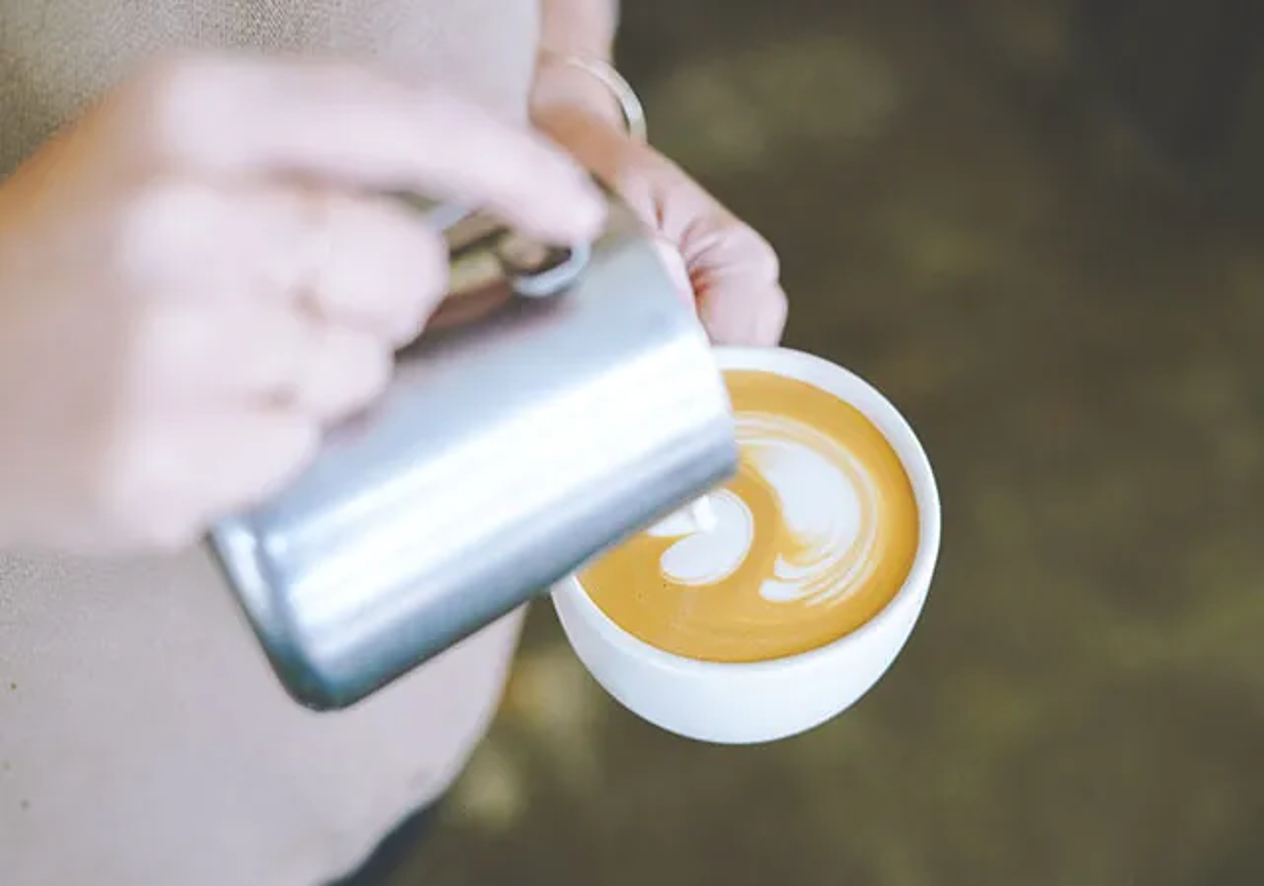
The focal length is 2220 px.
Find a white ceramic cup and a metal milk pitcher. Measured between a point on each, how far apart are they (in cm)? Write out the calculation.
White ceramic cup: at (775, 679), depth ≈ 51.7 cm
Metal milk pitcher: at (486, 460), depth ≈ 44.4 cm
Offset across the image ≈ 8.1 cm
Depth offset = 51.7 − 44.4 = 7.3 cm
Total distance = √(offset across the image² + depth offset²) = √(8.1² + 7.3²) = 10.9 cm
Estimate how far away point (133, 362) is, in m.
0.393
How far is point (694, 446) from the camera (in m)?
0.464
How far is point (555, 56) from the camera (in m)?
0.635
